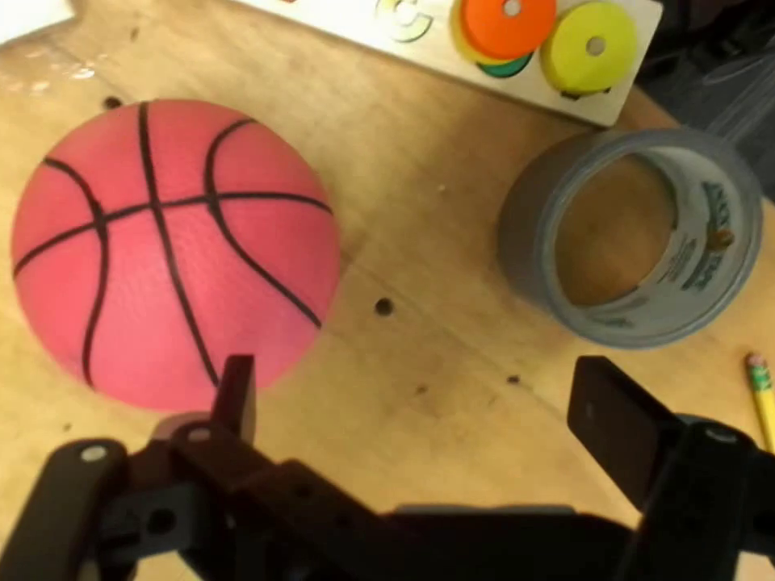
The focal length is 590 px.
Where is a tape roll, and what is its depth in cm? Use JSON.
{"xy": [690, 287], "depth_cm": 26.1}
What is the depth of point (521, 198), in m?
0.266
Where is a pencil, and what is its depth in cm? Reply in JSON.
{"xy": [762, 384], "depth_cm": 29.9}
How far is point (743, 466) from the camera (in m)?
0.107
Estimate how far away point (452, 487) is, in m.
0.323
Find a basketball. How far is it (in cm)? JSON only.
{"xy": [169, 236], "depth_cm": 19.0}
